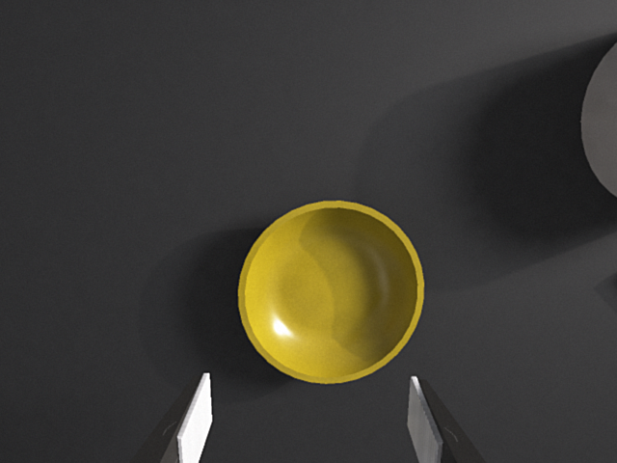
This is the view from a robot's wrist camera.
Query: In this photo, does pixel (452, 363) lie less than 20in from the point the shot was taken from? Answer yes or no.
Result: Yes
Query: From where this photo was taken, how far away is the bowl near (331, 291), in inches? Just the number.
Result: 8.5
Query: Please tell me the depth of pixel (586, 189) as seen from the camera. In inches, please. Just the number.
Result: 9.0
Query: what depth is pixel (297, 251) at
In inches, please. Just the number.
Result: 8.3
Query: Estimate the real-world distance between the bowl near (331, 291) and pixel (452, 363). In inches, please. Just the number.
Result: 3.1
